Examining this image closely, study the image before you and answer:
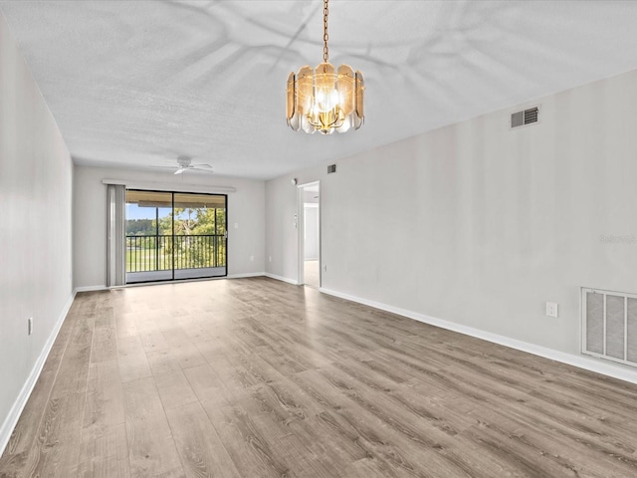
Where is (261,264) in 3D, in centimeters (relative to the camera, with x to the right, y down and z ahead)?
(-141, 62, 843)

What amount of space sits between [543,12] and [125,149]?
5184 millimetres

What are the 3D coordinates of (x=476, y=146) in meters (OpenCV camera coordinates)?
(1.68, -0.98, 3.65)

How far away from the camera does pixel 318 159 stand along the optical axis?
581cm

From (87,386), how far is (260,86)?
266cm

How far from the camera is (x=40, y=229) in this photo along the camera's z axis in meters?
2.94

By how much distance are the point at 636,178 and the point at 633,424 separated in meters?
1.73

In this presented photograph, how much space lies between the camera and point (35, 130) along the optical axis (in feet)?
9.05

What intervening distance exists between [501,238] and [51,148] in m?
4.67

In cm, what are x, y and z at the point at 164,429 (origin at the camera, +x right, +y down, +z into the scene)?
(-87, 108, 194)

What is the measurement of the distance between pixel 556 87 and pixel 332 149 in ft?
9.33

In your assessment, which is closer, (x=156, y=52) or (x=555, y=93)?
(x=156, y=52)

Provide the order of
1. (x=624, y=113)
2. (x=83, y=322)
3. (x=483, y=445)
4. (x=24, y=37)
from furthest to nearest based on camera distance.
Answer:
(x=83, y=322) → (x=624, y=113) → (x=24, y=37) → (x=483, y=445)

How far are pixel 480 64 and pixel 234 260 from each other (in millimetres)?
6619

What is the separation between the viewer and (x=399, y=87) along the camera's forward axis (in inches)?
114

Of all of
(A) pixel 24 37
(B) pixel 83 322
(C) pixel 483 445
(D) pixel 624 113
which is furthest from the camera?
(B) pixel 83 322

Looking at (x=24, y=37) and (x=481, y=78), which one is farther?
(x=481, y=78)

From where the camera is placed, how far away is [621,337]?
2.64 metres

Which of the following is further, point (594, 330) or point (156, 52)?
point (594, 330)

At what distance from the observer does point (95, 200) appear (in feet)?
21.3

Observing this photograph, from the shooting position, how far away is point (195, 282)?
287 inches

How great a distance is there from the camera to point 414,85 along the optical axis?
9.41ft

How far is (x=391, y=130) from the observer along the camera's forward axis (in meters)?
4.15
